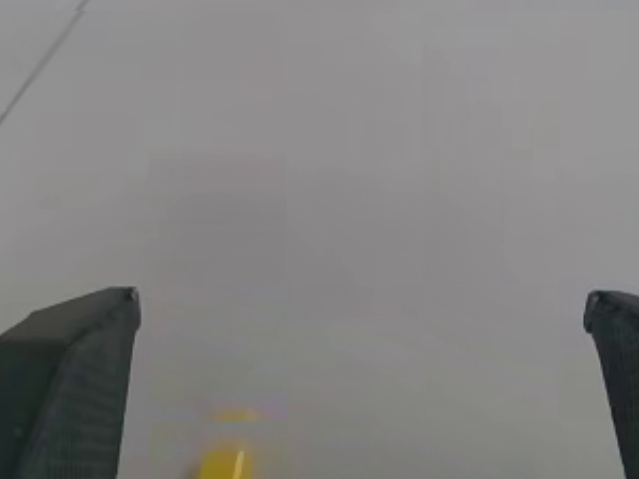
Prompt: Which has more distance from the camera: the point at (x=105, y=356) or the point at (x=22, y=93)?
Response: The point at (x=22, y=93).

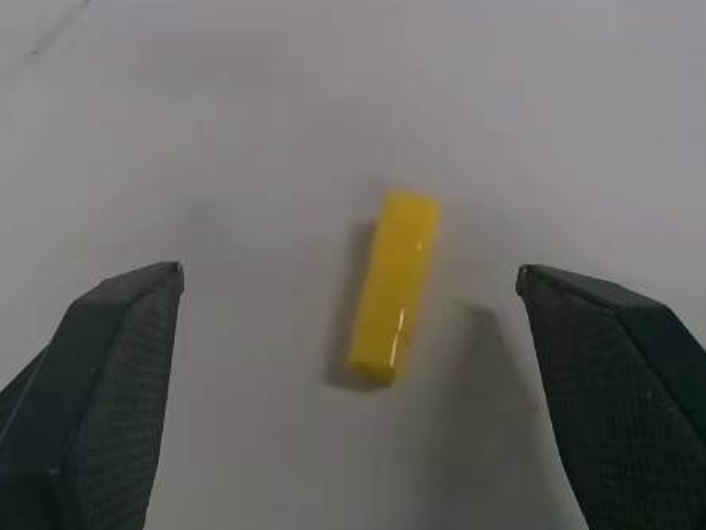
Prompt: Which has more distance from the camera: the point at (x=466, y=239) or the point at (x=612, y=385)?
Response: The point at (x=466, y=239).

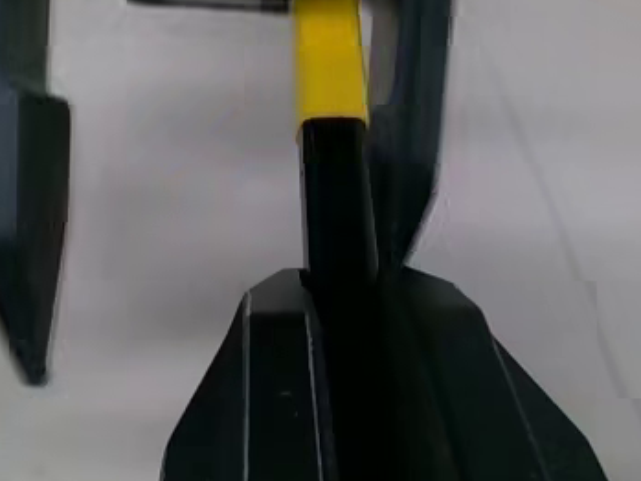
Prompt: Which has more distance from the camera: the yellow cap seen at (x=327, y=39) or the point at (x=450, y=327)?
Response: The yellow cap seen at (x=327, y=39).

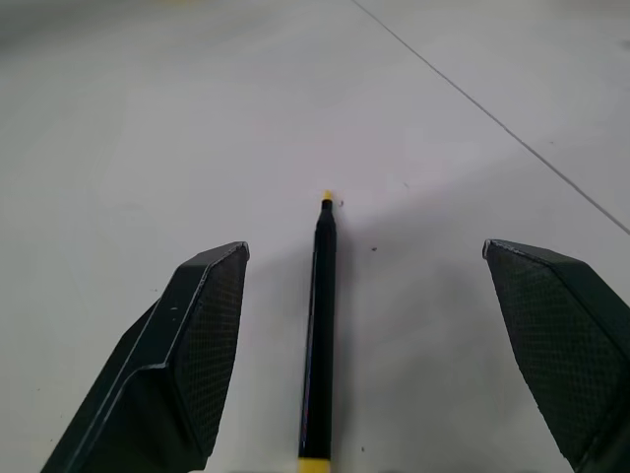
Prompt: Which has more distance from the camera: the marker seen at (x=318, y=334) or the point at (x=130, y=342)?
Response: The marker seen at (x=318, y=334).

